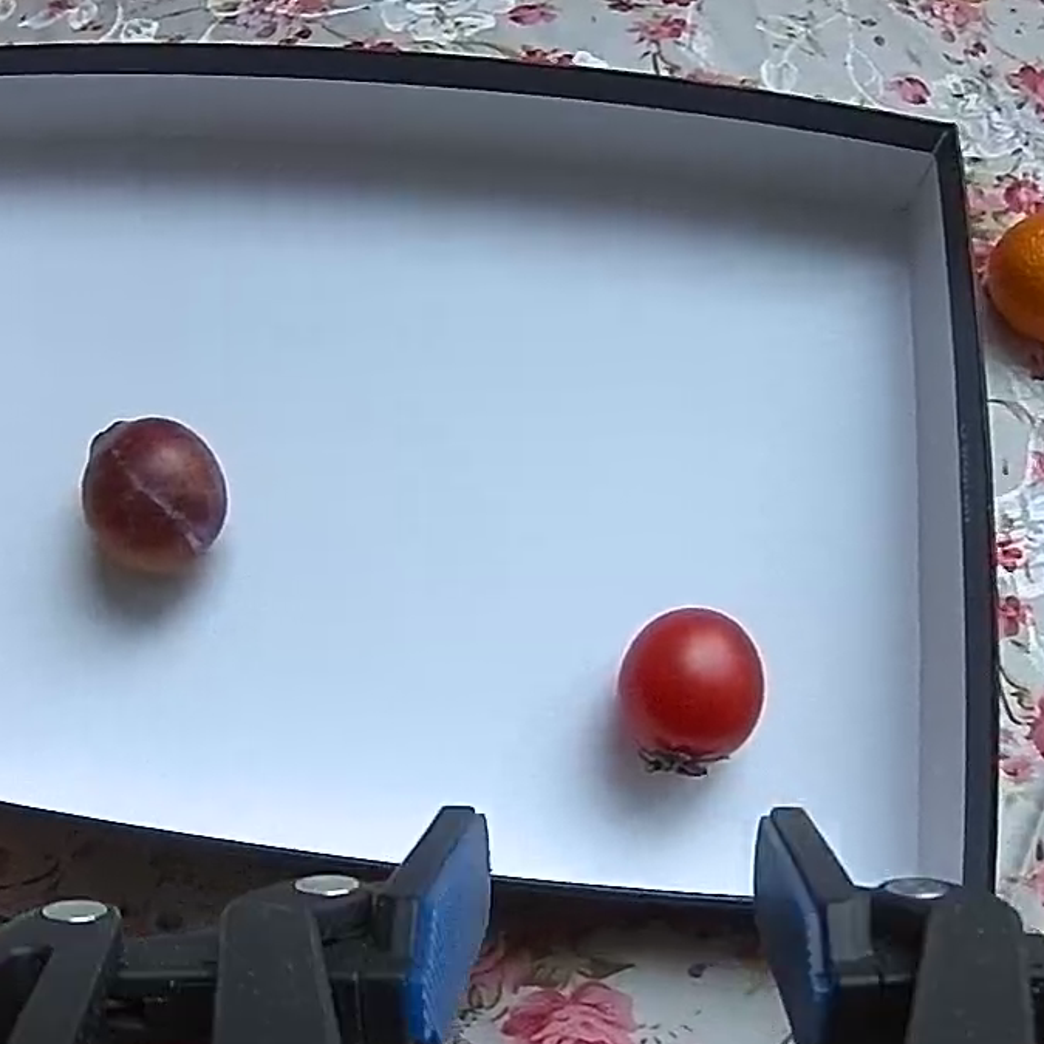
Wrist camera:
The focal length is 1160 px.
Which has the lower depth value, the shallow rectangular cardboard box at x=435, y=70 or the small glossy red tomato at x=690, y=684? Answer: the small glossy red tomato
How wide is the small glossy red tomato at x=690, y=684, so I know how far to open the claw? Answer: 3.4 cm
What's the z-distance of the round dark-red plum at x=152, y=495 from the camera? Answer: 25.7 cm
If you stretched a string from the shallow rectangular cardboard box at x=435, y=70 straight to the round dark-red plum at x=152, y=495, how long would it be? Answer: 14.1 cm
